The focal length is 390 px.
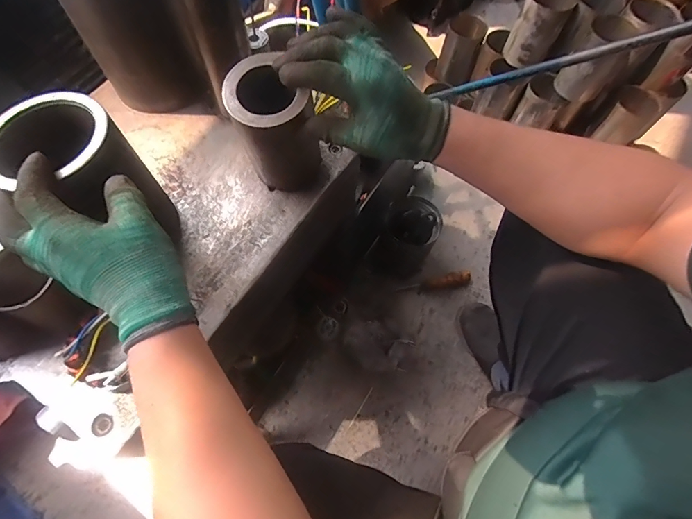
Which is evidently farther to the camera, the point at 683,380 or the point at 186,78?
the point at 186,78

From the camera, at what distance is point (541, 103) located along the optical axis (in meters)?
0.85

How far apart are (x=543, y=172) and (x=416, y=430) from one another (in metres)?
0.60

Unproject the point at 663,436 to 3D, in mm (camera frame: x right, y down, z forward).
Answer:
(209, 117, 262)

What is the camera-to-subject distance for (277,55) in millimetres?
389

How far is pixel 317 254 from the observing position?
2.853 feet

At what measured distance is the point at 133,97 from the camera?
1.742 feet

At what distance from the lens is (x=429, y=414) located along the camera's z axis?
2.674 feet

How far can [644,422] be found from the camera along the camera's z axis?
0.28 m

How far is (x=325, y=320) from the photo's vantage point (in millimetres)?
873

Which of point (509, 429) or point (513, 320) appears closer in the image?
point (509, 429)

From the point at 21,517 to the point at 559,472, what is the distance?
90.4 centimetres

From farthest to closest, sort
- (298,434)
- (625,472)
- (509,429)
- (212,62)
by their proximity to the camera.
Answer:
1. (298,434)
2. (212,62)
3. (509,429)
4. (625,472)

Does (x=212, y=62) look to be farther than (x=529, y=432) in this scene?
Yes

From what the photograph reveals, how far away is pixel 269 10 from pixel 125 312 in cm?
59.5

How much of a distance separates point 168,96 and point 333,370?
0.61 metres

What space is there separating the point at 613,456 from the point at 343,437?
583 millimetres

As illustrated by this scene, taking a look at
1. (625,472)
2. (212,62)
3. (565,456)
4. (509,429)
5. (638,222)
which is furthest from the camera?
(212,62)

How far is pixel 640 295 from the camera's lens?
0.43m

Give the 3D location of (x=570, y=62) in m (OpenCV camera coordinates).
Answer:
(0.230, -0.203, 0.411)

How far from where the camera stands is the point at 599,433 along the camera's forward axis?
0.31 m

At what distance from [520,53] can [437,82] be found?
0.24 m

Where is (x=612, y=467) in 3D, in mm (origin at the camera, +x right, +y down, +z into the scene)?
(187, 146, 277)
